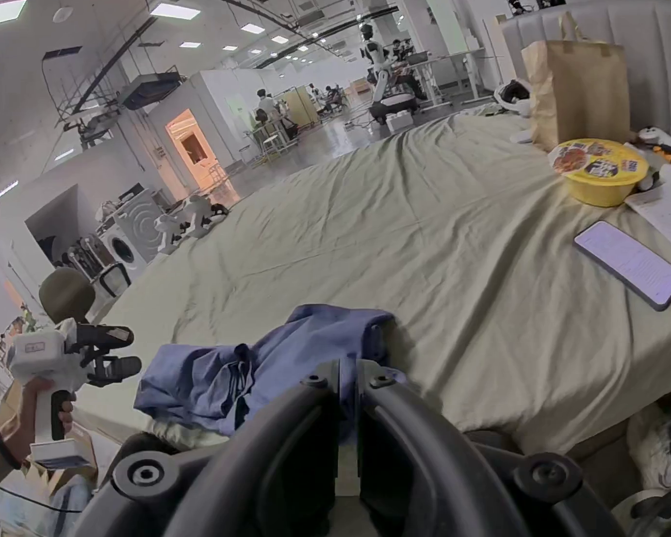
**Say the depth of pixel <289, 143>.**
approx. 5611 millimeters

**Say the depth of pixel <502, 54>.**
approx. 2078 millimeters

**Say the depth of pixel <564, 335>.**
approx. 210 millimeters

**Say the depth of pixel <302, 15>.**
approx. 5237 millimeters

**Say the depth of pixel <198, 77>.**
approx. 5425 millimeters

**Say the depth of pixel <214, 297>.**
approx. 590 millimeters

